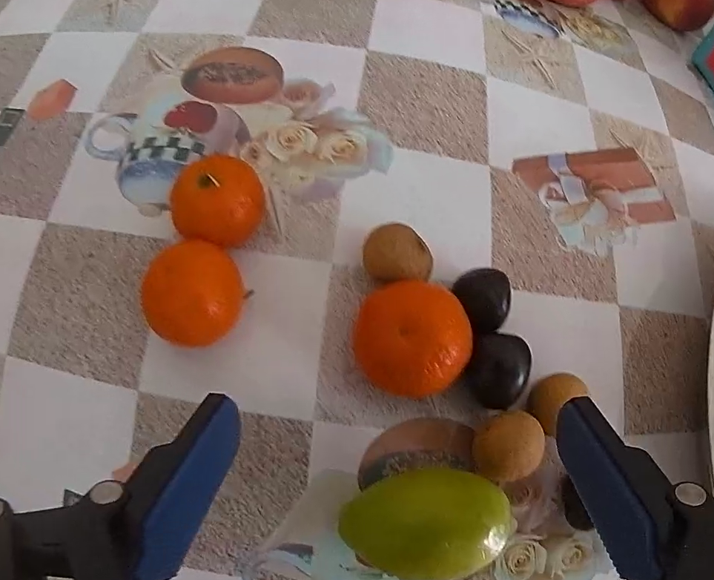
the green fruit at 426,522 distance from viewpoint: 12.2 centimeters
Euclidean distance the green fruit at 426,522 to the spot at pixel 622,383: 11.8 centimeters
the spot at pixel 386,314 z distance from camera: 14.7 centimeters
front-most of the spot at pixel 576,163, the spot at pixel 622,383: The spot at pixel 622,383
